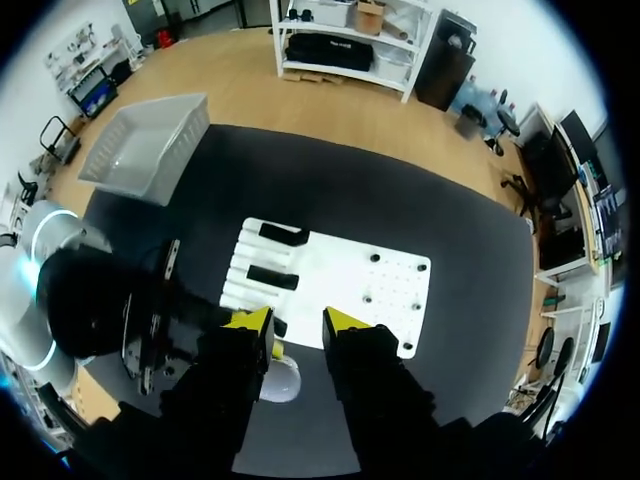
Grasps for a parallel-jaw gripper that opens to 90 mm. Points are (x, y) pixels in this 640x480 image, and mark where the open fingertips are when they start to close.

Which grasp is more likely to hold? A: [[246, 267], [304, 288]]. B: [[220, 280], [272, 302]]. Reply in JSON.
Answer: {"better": "A", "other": "misses"}

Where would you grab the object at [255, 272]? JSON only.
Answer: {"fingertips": [[271, 293], [277, 264]]}

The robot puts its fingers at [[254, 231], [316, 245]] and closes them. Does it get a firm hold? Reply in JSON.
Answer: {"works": true}

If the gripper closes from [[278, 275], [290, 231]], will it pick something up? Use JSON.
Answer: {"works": false, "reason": "blocked"}

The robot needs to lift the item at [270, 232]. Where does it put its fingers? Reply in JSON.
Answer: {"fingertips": [[281, 252], [288, 224]]}

